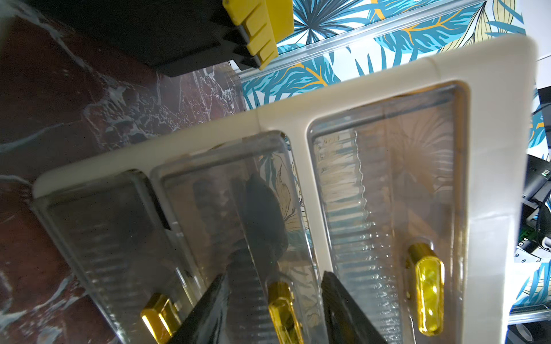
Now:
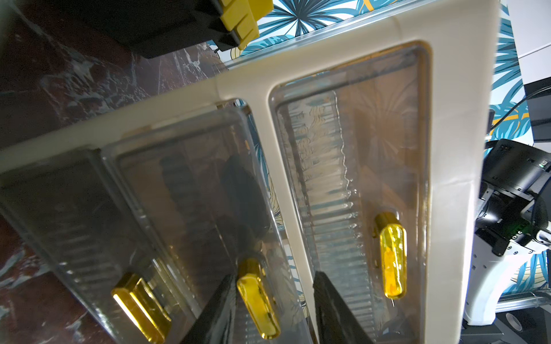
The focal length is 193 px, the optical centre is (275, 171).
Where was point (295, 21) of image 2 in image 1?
[306, 31]
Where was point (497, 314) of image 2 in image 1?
[509, 326]
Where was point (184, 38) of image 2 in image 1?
[207, 60]
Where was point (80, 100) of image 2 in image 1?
[115, 124]
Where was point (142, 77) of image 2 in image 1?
[165, 96]
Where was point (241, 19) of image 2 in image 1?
[264, 45]
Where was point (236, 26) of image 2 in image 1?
[259, 51]
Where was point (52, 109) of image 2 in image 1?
[93, 136]
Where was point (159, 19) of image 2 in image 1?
[187, 46]
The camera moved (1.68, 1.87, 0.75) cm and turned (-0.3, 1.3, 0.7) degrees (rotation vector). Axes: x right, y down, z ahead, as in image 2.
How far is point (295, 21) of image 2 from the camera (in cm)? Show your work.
Same point in image 1: (306, 31)
Lens distortion: small, but non-square pixels can throw off triangulation
Depth ≈ 60.1 cm
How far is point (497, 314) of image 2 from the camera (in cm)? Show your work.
Same point in image 1: (509, 326)
Lens distortion: small, but non-square pixels can throw off triangulation
Depth ≈ 38.8 cm
